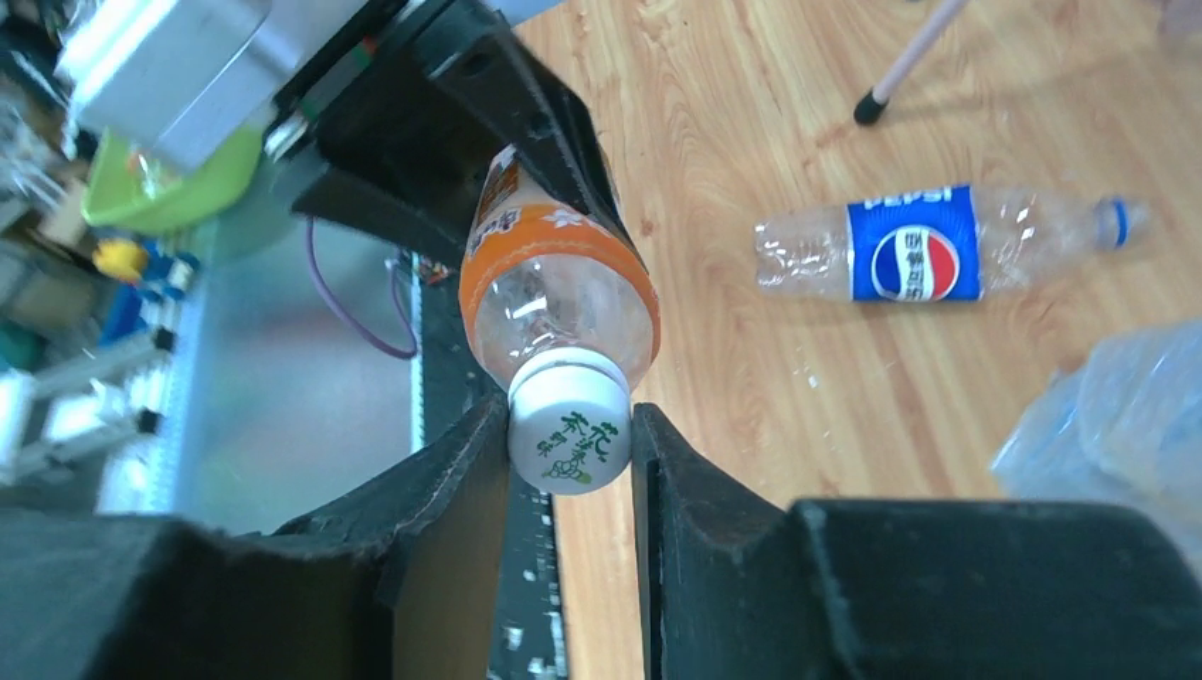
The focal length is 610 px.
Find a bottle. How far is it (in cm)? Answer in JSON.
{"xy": [961, 241], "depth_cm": 38.7}
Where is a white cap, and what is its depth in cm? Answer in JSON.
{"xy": [569, 390], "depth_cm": 13.5}
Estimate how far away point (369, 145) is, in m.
0.190
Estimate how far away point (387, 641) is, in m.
0.066
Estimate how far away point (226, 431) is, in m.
0.668
